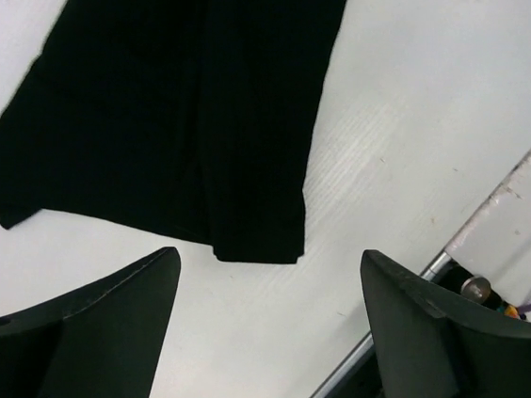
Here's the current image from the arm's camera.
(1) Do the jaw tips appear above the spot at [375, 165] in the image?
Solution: No.
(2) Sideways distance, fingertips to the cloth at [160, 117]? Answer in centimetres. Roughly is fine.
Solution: Maybe 9 centimetres left.
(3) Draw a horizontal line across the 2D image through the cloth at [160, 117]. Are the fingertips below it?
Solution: Yes.
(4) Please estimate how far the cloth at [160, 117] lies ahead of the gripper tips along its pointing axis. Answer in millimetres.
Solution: 155 millimetres forward.
